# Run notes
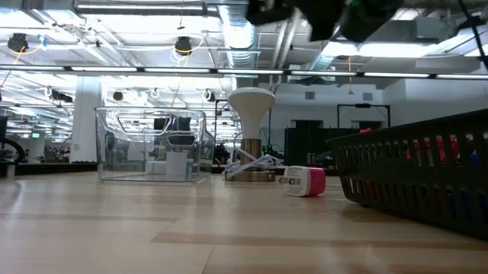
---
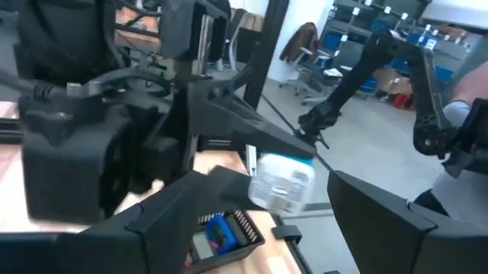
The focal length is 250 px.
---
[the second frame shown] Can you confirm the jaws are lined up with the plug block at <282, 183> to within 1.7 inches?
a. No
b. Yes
b
